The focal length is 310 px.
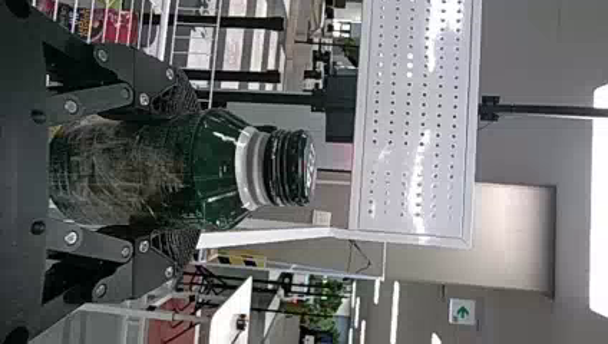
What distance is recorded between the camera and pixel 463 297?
2.577m

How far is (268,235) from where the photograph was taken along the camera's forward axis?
375 millimetres

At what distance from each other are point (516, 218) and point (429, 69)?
1.954 metres

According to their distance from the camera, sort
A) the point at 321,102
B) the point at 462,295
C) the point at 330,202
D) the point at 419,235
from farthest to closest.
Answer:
the point at 462,295, the point at 330,202, the point at 321,102, the point at 419,235

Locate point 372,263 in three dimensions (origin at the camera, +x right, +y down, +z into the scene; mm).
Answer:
(404, 590, 1984)

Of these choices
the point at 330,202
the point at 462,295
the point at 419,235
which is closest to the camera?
the point at 419,235

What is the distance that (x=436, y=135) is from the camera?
489 millimetres

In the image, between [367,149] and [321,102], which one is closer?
[367,149]

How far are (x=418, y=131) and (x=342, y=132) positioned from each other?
40.93 inches

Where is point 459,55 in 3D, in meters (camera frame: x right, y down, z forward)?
(0.244, -0.187, 0.500)

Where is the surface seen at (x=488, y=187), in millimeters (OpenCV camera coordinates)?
(1186, 108, 2044)

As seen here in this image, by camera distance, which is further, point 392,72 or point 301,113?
point 301,113

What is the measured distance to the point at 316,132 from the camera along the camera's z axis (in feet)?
7.192

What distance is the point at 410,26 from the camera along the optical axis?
507mm

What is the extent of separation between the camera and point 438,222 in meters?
0.478

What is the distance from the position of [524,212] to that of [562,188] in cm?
28.7

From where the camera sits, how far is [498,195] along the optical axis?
6.665ft

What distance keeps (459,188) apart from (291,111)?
1828 millimetres

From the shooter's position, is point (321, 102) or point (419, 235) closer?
point (419, 235)

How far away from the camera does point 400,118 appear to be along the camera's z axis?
49.3 cm

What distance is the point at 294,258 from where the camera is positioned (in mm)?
2072

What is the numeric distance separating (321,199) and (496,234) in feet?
3.793

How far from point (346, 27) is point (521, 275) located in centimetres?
891.0
